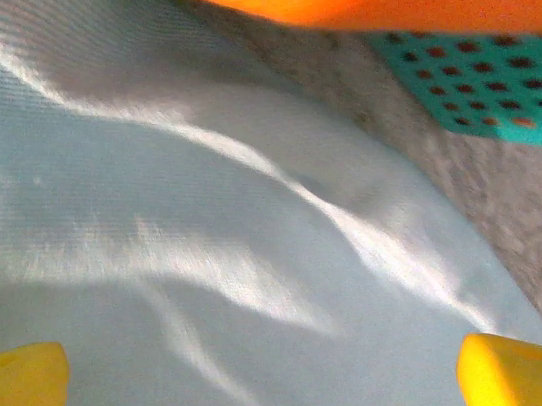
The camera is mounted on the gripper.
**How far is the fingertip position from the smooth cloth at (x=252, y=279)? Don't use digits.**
six centimetres

